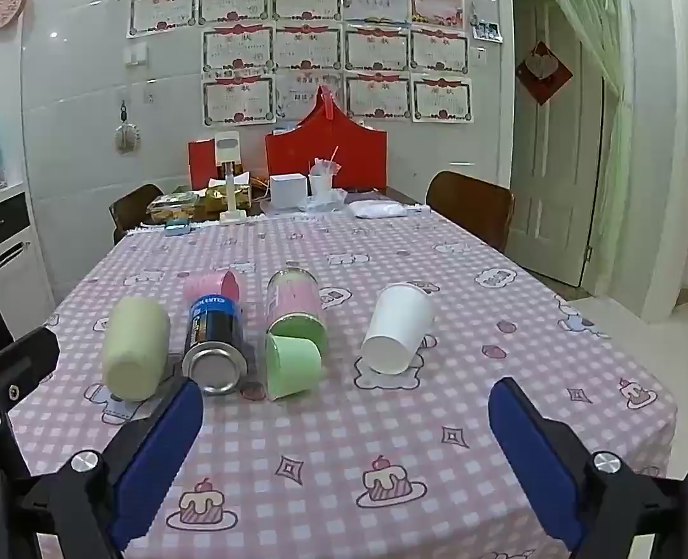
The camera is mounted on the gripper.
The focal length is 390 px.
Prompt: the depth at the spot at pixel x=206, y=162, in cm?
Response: Approximately 124 centimeters.

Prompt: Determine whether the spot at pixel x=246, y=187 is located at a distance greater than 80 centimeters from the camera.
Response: Yes

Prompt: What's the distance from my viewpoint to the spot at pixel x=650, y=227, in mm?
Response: That's 1703 millimeters.

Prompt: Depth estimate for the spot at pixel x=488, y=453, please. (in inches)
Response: 12 inches, roughly.

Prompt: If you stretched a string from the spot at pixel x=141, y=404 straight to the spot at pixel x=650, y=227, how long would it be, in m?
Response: approx 2.40 meters

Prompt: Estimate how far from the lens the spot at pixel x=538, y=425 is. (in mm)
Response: I'd say 84 millimeters.

